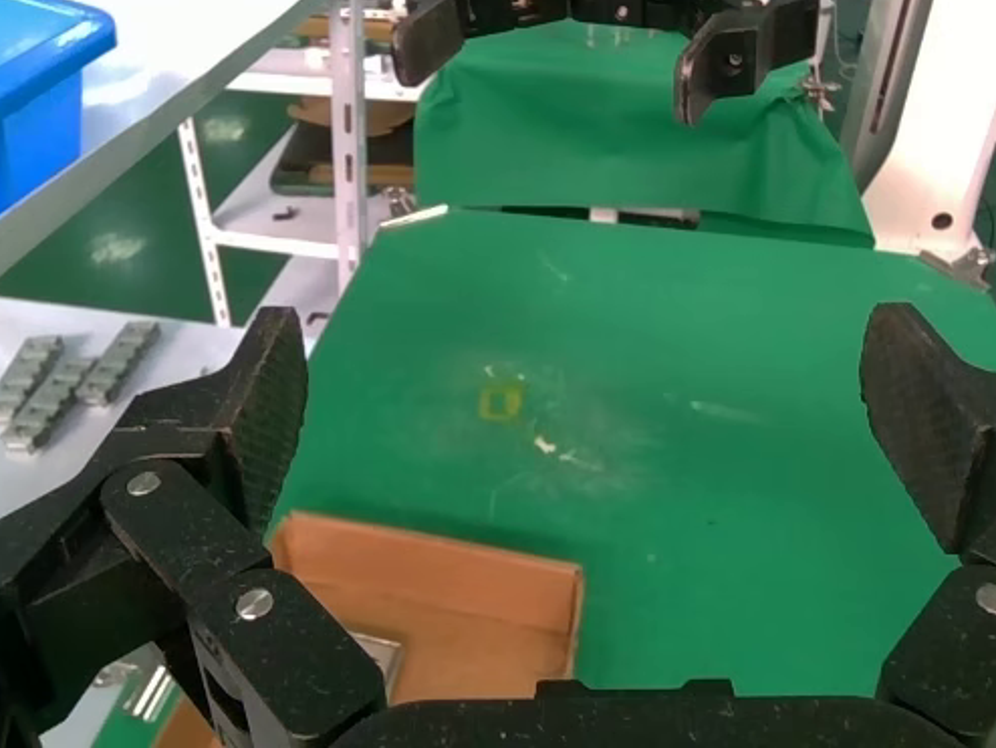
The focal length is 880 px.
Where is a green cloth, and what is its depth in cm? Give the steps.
Pixel: (551, 132)
Edges: (420, 104), (837, 145)
Apparent span = √((837 - 420)² + (145 - 104)²) = 419 px
Real span ≈ 63.6 cm
Depth = focal length × real span / apparent span = 880 × 63.6 / 419 = 133.6 cm
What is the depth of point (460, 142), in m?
1.381
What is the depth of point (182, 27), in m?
0.536
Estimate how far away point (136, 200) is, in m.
2.531
